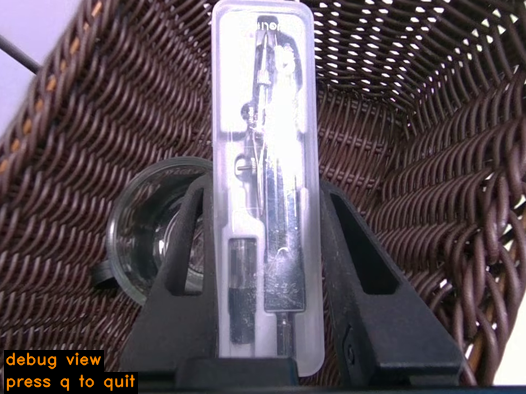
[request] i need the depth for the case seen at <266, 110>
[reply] 15.2 centimetres.
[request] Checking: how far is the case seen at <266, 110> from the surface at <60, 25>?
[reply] 10.2 centimetres.
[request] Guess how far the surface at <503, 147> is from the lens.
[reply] 13.1 centimetres.
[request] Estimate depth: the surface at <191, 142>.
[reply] 24.0 centimetres.
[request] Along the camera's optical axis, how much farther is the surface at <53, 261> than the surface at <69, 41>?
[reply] 2.5 centimetres.
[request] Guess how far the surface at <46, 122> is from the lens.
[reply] 14.7 centimetres.
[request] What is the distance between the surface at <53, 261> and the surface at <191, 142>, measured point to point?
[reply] 11.3 centimetres.
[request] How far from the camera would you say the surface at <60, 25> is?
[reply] 15.3 centimetres.
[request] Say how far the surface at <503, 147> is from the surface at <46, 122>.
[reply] 18.1 centimetres.
